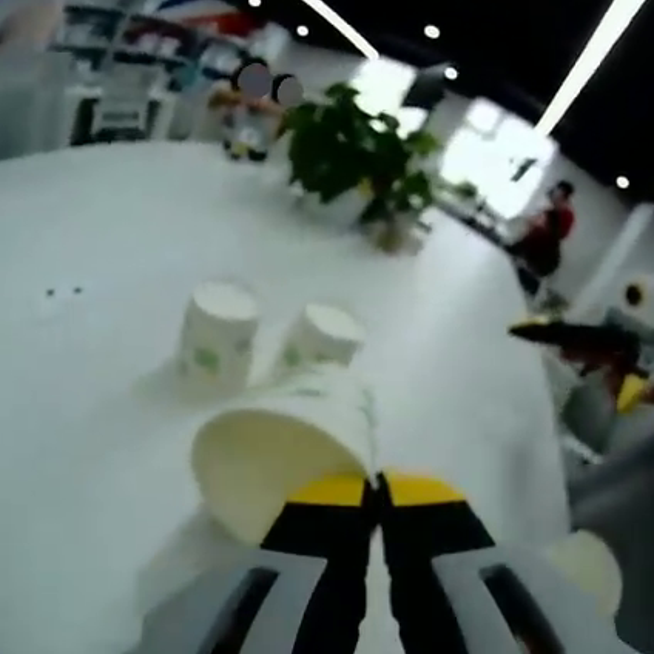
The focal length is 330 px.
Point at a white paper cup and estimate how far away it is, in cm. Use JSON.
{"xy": [324, 335], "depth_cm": 24.1}
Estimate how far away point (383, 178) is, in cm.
62.9
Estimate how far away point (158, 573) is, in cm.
12.4
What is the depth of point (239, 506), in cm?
10.4
